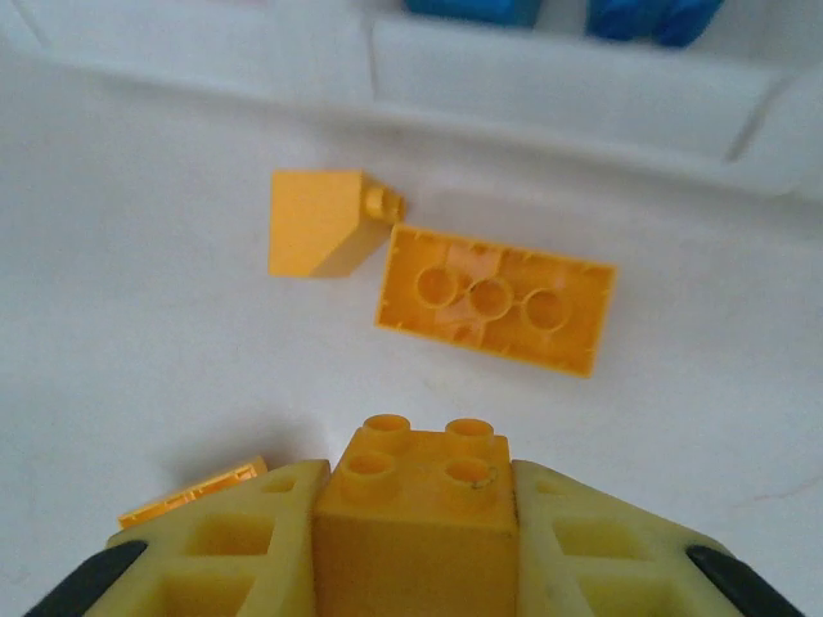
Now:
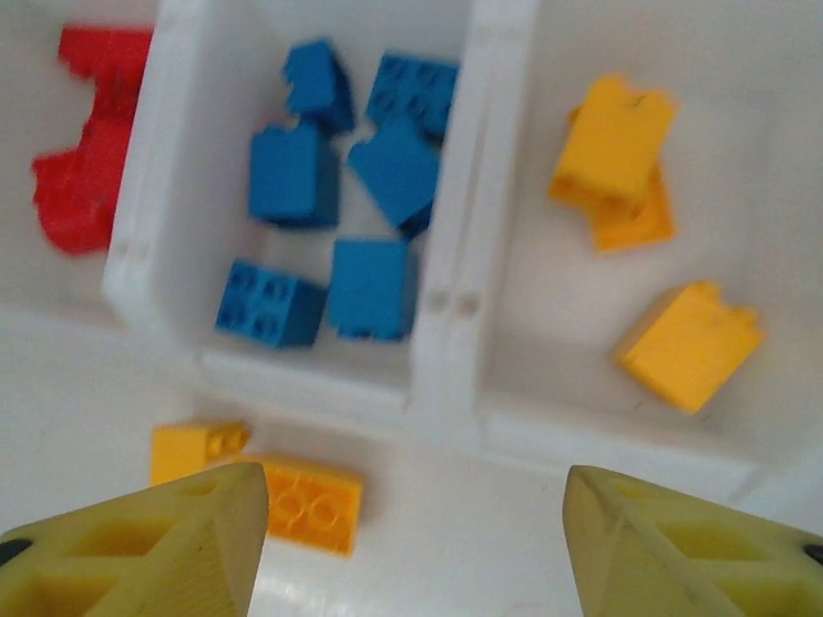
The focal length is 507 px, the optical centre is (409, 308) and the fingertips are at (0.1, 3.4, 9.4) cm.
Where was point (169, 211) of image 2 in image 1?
out of view
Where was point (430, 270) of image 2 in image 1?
out of view
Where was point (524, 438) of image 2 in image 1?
out of view
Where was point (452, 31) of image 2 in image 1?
out of view
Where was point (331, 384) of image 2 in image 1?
[616, 64]
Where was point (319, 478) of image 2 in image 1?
[542, 256]
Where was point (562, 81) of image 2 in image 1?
out of view
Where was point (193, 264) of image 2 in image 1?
out of view
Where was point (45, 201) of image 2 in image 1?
out of view
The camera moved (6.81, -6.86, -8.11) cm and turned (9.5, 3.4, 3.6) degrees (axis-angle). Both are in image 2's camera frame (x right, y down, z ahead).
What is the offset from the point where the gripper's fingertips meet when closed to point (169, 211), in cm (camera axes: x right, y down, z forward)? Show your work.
In image 1: out of view, so can't triangulate
Depth by eye: about 18.7 cm
Right of the camera = (x - centre x) * depth / focal length = (169 - 409) * 18.7 / 507 = -8.9 cm
Down from the camera = (y - centre y) * depth / focal length = (211 - 308) * 18.7 / 507 = -3.6 cm
Offset = (right, down, depth) - fingertips = (-8.9, -3.6, 18.7) - (0.1, 3.4, 9.4) = (-9.0, -7.0, 9.3) cm
If I closed now, would that point be between the fingertips? no
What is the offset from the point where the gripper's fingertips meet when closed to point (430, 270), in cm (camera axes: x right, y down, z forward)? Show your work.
In image 1: out of view, so can't triangulate
Depth by eye: about 16.1 cm
Right of the camera = (x - centre x) * depth / focal length = (430 - 409) * 16.1 / 507 = 0.7 cm
Down from the camera = (y - centre y) * depth / focal length = (270 - 308) * 16.1 / 507 = -1.2 cm
Offset = (right, down, depth) - fingertips = (0.7, -1.2, 16.1) - (0.1, 3.4, 9.4) = (0.6, -4.6, 6.7) cm
If I closed now, would that point be between the fingertips? no
